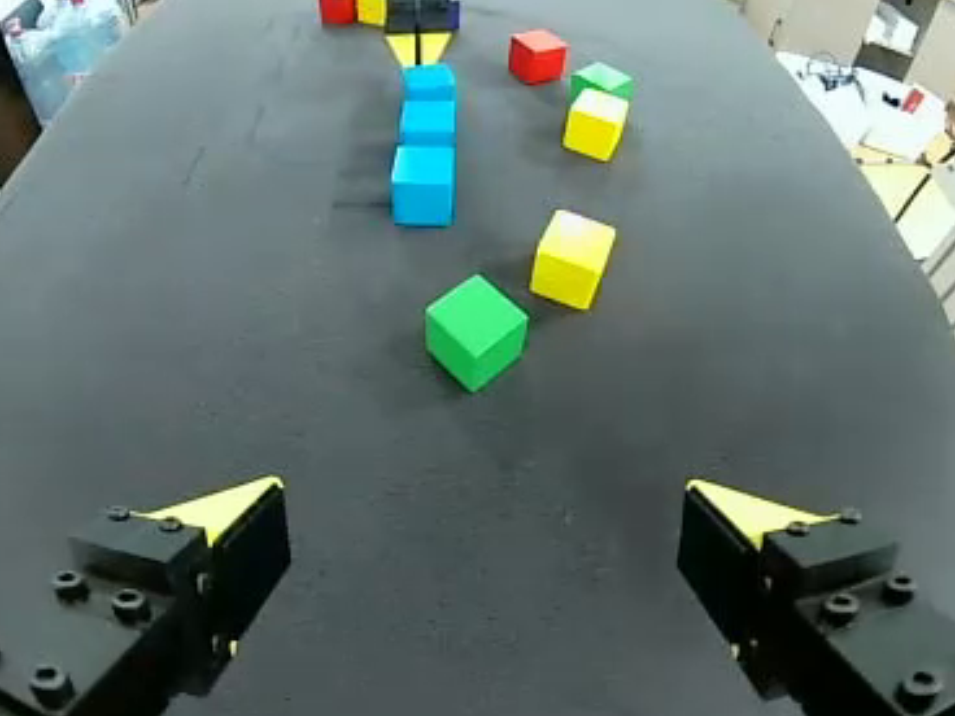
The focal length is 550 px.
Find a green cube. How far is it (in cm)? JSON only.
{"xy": [476, 328], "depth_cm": 21.7}
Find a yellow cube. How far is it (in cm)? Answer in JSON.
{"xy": [574, 250], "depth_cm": 24.6}
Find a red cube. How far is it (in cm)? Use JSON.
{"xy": [535, 50], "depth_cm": 36.3}
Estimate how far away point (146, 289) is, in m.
0.25
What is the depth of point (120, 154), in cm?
32.0
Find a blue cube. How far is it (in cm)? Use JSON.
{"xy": [424, 172], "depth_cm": 27.2}
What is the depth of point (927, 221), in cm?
156.5
